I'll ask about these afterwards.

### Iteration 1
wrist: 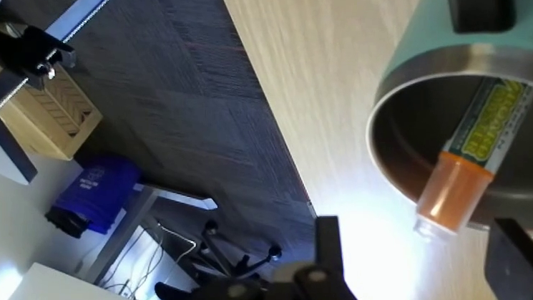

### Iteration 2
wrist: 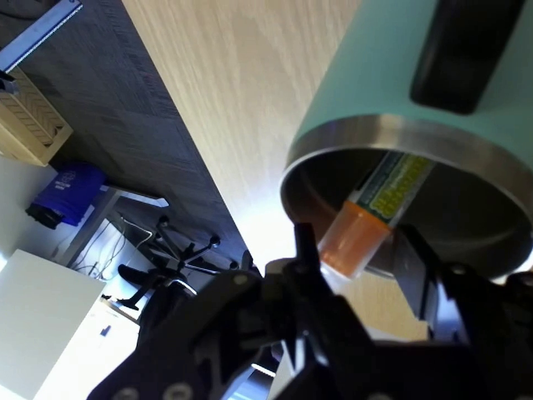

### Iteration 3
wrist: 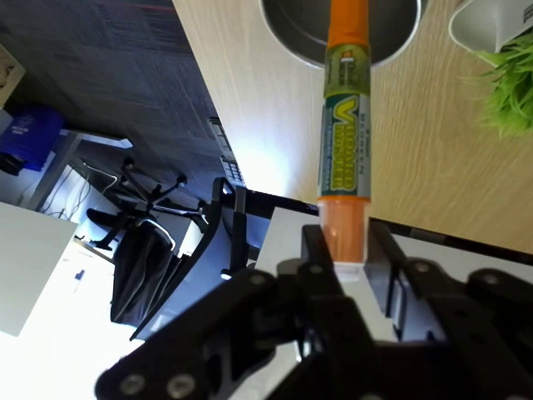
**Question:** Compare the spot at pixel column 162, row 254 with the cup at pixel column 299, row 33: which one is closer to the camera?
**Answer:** cup at pixel column 299, row 33

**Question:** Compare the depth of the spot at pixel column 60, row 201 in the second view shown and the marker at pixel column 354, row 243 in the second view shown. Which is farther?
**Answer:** spot at pixel column 60, row 201 in the second view shown

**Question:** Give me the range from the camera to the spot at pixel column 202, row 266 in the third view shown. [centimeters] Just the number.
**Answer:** 152

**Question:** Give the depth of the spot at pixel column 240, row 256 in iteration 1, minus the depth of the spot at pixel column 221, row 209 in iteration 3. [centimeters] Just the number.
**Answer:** 148

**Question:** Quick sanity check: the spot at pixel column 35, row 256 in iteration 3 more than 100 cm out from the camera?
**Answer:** yes

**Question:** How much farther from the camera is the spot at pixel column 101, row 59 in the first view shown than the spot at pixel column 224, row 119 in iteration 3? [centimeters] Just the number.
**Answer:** 140

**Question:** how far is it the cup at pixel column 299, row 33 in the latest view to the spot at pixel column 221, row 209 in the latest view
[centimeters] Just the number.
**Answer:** 134

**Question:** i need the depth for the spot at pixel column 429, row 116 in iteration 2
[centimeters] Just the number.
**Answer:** 11

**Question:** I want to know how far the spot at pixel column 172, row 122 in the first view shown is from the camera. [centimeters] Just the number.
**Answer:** 211

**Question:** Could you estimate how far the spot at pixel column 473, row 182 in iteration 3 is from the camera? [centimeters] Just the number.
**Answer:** 52

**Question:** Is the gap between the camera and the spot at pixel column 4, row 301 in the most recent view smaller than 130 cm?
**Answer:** no

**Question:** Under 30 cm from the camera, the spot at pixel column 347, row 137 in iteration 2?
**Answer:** yes

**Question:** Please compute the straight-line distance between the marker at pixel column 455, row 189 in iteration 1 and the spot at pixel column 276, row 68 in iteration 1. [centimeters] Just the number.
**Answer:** 20

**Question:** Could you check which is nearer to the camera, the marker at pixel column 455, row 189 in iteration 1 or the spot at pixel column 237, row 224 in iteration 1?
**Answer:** marker at pixel column 455, row 189 in iteration 1

